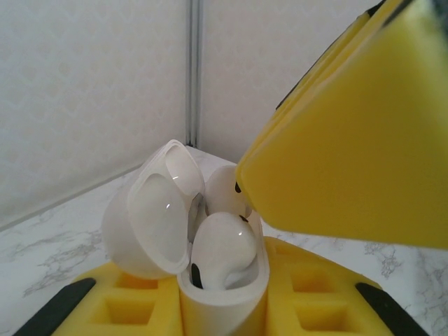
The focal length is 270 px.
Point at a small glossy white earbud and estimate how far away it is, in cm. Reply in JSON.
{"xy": [225, 245], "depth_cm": 6.3}
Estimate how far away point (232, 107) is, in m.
0.815
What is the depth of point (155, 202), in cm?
6.8
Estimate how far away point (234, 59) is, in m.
0.752
